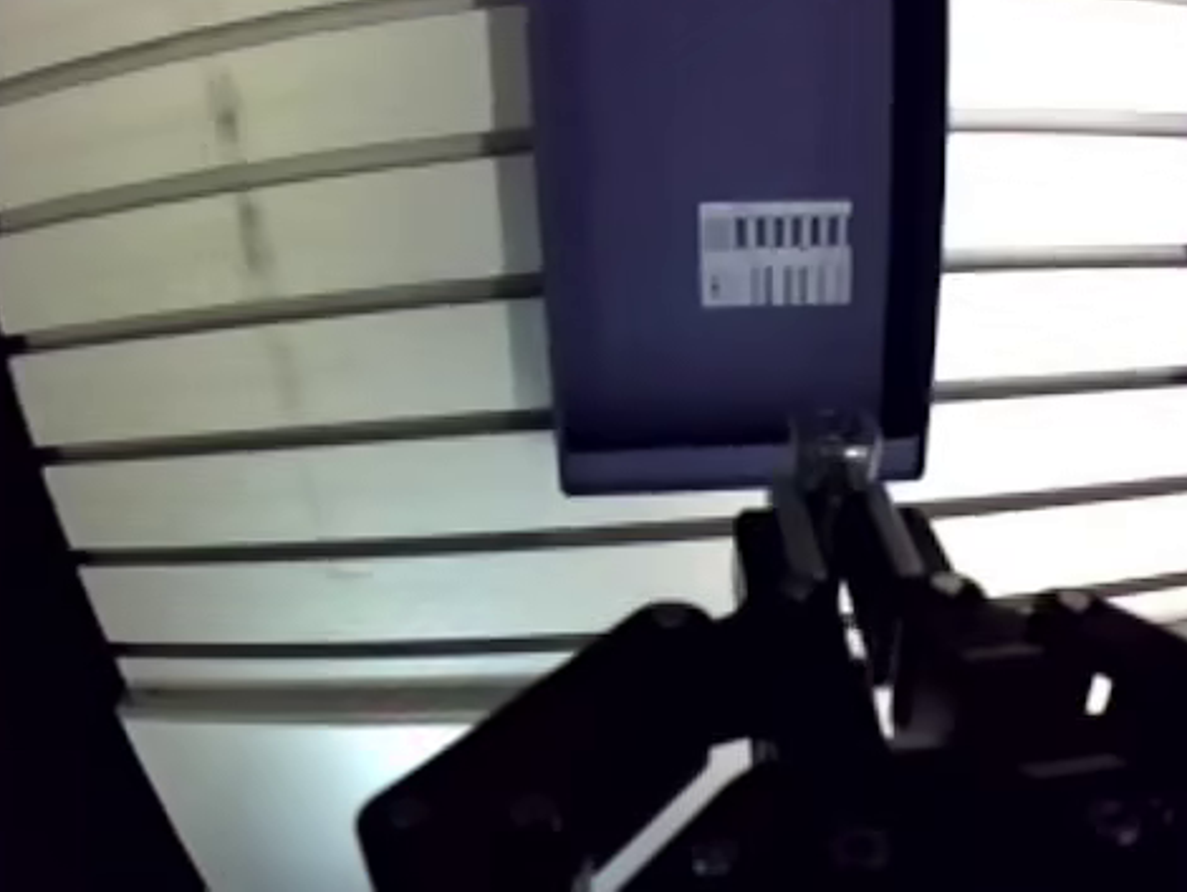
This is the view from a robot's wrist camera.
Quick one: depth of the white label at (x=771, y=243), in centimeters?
31.5
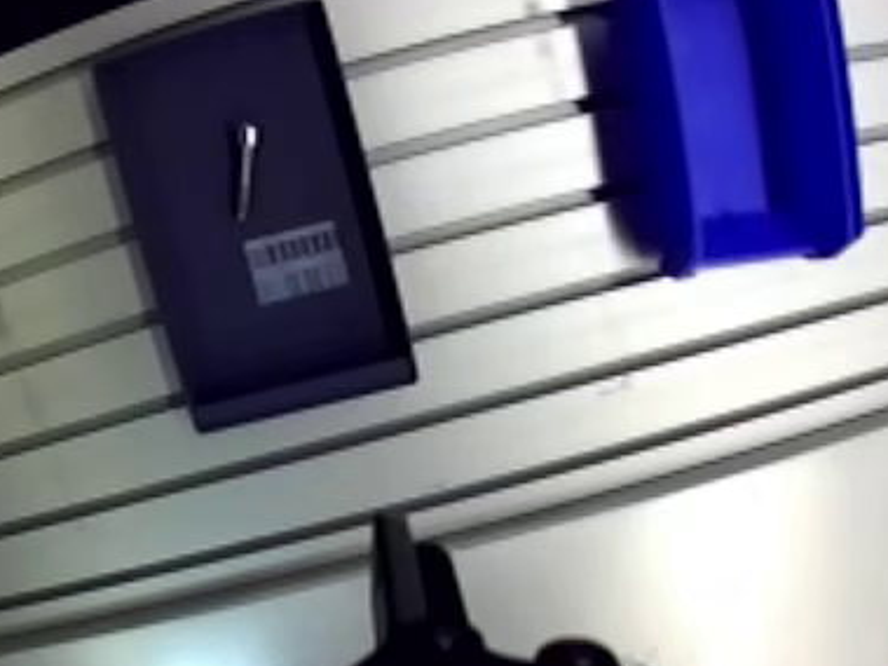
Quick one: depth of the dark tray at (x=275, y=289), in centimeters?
48.7
